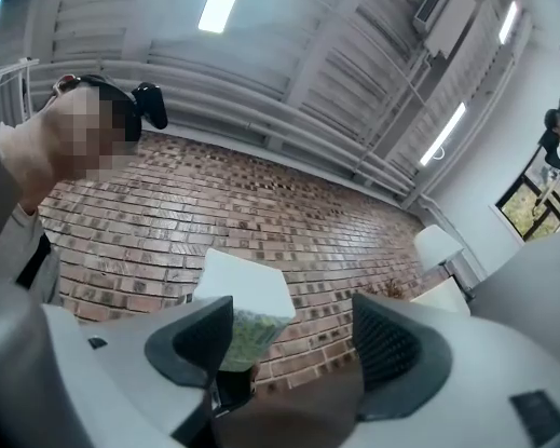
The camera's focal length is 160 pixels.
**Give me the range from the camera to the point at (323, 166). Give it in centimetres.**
200.1 cm

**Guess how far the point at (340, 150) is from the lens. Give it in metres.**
1.612 m

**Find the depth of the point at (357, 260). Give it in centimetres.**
104.2 cm

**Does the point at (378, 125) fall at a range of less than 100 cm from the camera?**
No

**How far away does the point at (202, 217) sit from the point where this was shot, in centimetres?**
79.0 cm

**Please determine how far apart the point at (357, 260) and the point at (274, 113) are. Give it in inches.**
58.0 in

